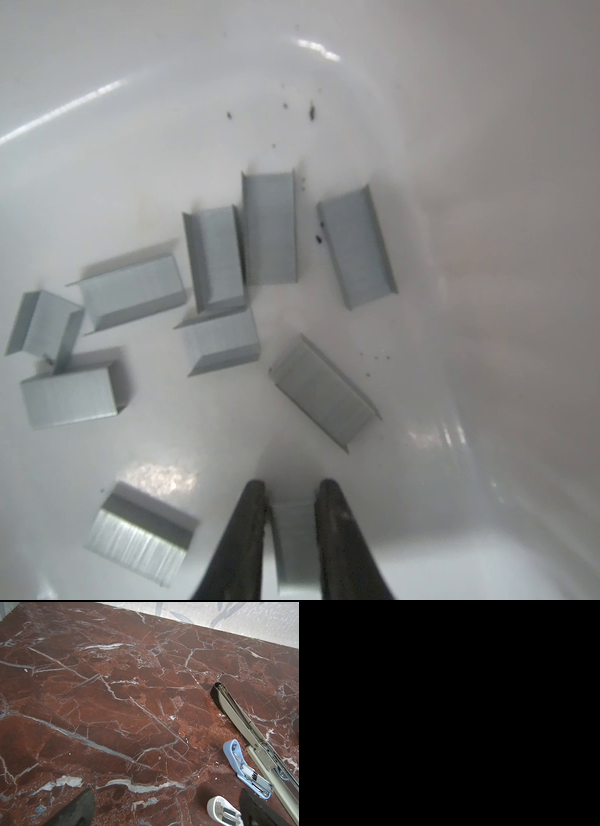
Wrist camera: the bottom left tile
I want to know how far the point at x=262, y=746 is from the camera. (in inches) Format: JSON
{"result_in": 9.5}
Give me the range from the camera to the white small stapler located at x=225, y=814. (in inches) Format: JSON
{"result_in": 7.2}
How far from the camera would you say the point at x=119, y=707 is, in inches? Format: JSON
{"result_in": 11.0}
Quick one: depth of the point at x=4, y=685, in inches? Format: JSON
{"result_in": 10.8}
